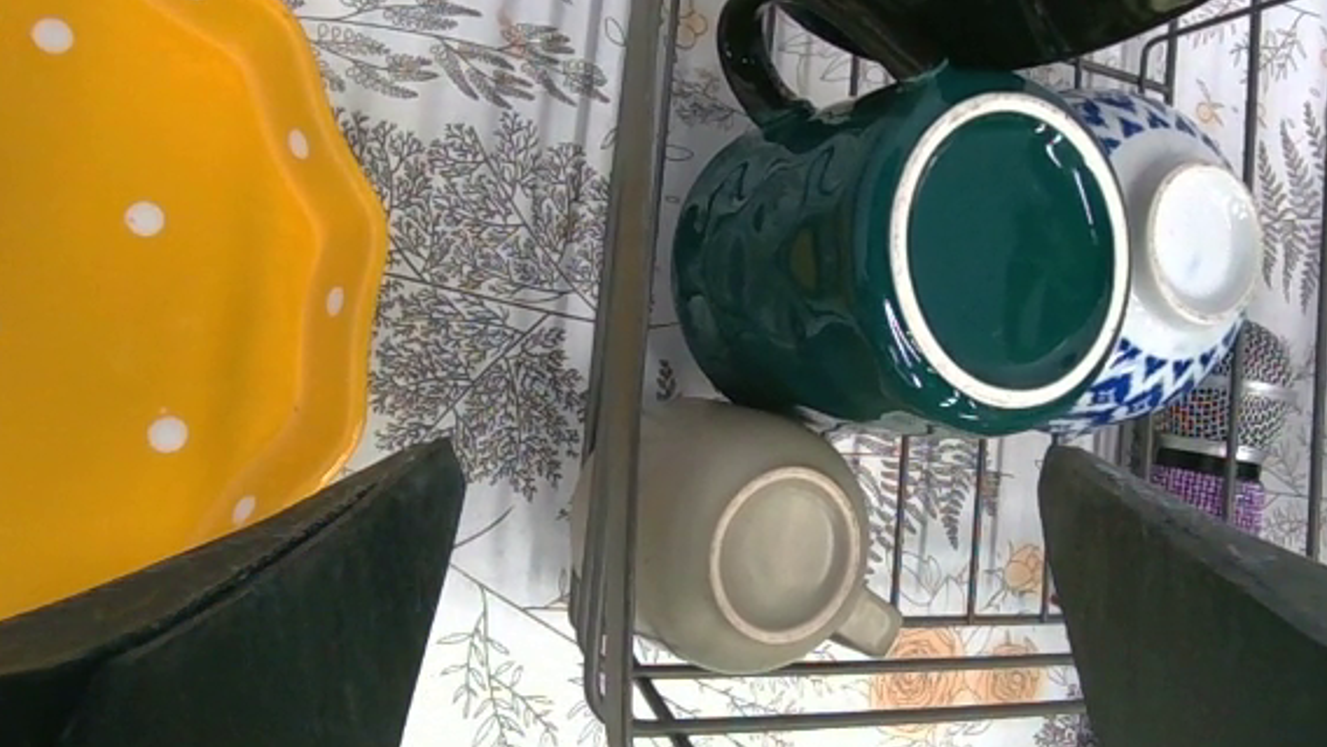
To get to the patterned bowl at (1192,215), does the cup need to travel up or down in the frame?
up
Which direction, right or left, would a robot push the yellow plate at (71,220) to get it to the cup?
right
To place the cup at the yellow plate at (71,220), would a person move it down or up in the picture?
up
To place the patterned bowl at (1192,215) at the cup, which direction across the image would it travel, left or right?
left
Given that the patterned bowl at (1192,215) won't move, must the teal mug go left or right to reach it?
right
Is the width of the teal mug greater than 200 mm? Reply YES or NO.
NO
